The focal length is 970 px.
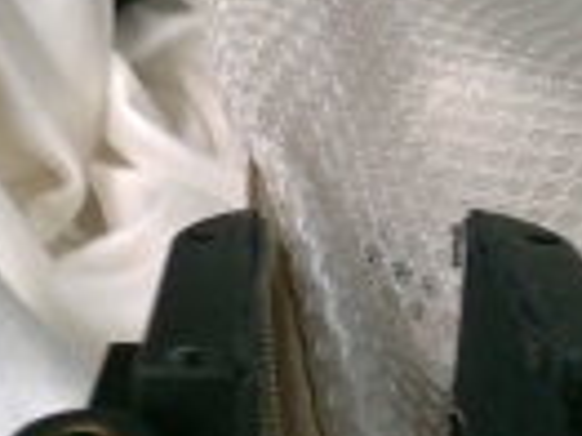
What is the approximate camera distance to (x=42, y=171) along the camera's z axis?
0.197 metres

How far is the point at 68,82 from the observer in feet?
0.656

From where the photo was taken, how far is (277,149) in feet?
0.434

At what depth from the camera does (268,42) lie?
14.2 cm
